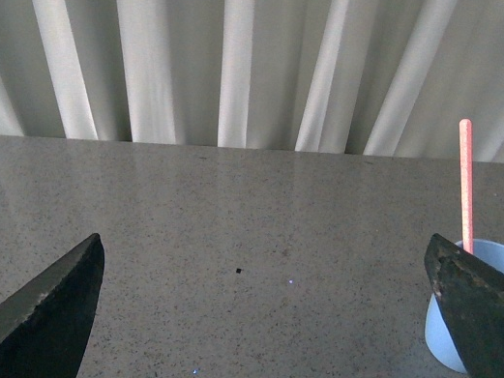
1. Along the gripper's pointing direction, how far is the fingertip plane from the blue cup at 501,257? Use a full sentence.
Ignoring sideways offset, the blue cup at 501,257 is ahead of the fingertips along the gripper's axis by 0.172 meters.
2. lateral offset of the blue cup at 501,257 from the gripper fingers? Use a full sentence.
Laterally, the blue cup at 501,257 lies away from the gripper tips by 0.233 meters to the right.
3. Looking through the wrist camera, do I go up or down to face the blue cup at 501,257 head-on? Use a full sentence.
Aiming the end effector at the blue cup at 501,257 requires, in the camera image, a move down.
